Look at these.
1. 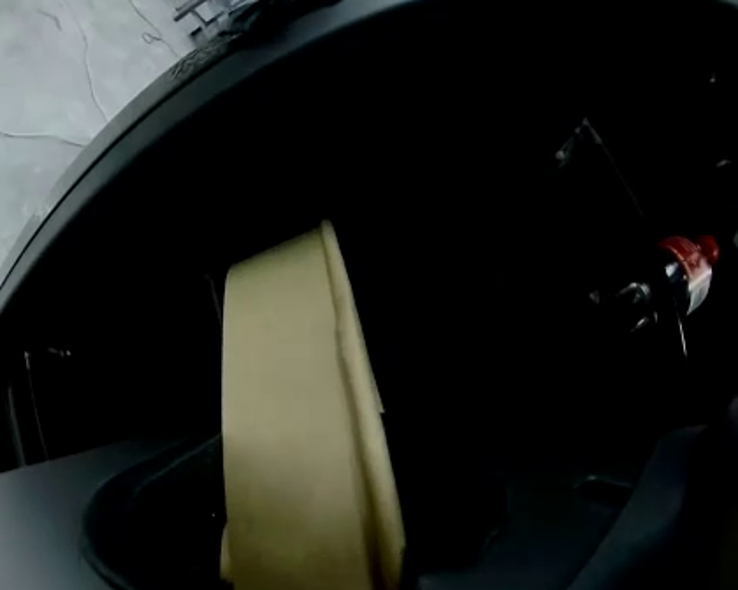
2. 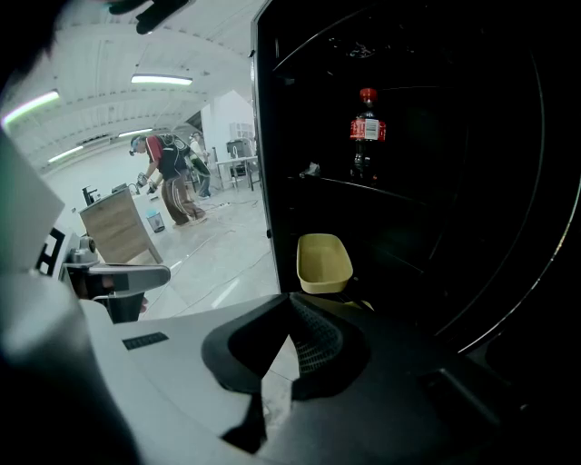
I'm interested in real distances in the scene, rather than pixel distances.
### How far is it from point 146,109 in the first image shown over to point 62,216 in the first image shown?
5.2 centimetres

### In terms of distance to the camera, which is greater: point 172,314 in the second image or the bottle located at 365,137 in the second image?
Point 172,314 in the second image

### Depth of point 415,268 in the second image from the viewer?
29.2 centimetres

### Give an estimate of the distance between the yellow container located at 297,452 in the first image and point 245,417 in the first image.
2.2 centimetres

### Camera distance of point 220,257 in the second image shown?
107.3 centimetres

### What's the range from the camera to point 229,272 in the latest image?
92.2 centimetres

